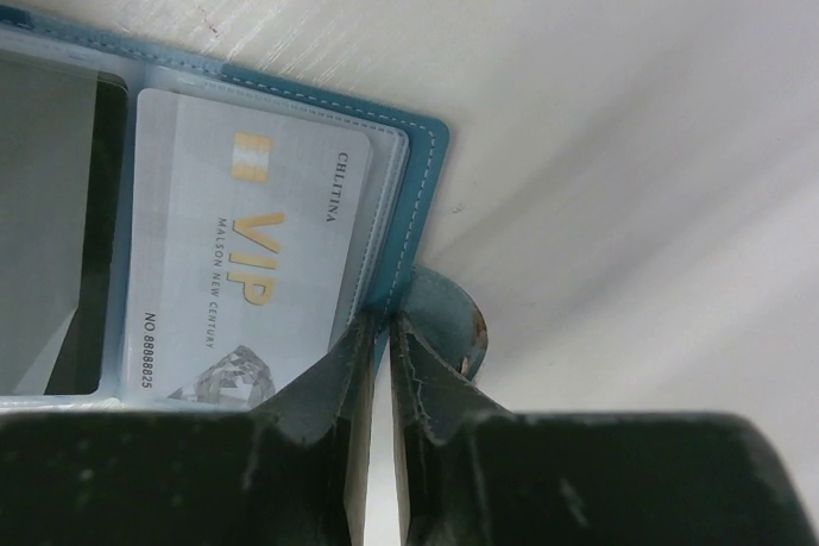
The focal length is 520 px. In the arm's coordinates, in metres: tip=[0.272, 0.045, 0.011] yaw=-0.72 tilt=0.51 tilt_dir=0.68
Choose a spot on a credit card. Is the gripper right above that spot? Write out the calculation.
Credit card: pixel (249, 174)
Where the gripper would land: (379, 320)
Error right in the picture ≈ -0.032 m
Error up in the picture ≈ 0.045 m
Picture right, in the arm's axes = (cos(yaw), sin(yaw)) = (cos(-0.72), sin(-0.72)) = (0.752, -0.659)
Picture up, in the arm's axes = (-sin(yaw), cos(yaw)) = (0.659, 0.752)
Move = error right × picture right + error up × picture up = -0.032 × (0.752, -0.659) + 0.045 × (0.659, 0.752) = (0.006, 0.055) m
New position = tip + move = (0.272, 0.045) + (0.006, 0.055) = (0.278, 0.100) m
Distance to move = √(0.006² + 0.055²) = 0.055 m
Lined up (within 0.02 m)? 0.055 ≥ 0.02, so no
